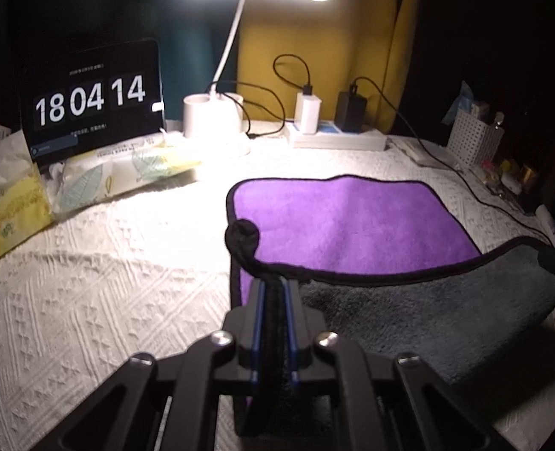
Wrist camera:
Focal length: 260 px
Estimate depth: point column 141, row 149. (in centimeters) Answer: 26.7 centimeters
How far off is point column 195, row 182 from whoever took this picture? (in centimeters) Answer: 30.5 centimeters
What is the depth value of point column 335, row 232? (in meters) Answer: 0.261 meters
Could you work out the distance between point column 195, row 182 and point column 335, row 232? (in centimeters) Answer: 17.5 centimeters
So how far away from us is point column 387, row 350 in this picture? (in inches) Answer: 4.4 inches
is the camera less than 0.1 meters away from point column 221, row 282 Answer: no
